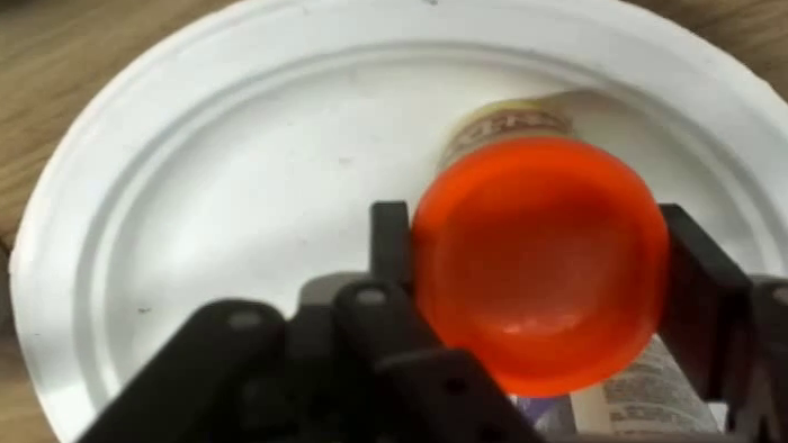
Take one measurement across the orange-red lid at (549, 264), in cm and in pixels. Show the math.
Actual size ≈ 5.2 cm
Edges: (439, 169), (645, 347)
Size in pixels = √((645 - 439)² + (347 - 169)²) = 272 px
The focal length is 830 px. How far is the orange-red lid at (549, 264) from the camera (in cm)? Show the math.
Distance = focal length · actual size / size in pixels = 830 · 5.2 / 272 = 15.9 cm
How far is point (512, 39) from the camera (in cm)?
17.7
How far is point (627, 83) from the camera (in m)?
0.181
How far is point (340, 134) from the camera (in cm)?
20.7
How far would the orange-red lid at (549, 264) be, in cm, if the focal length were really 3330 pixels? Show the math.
Distance = focal length · actual size / size in pixels = 3330 · 5.2 / 272 = 63.7 cm
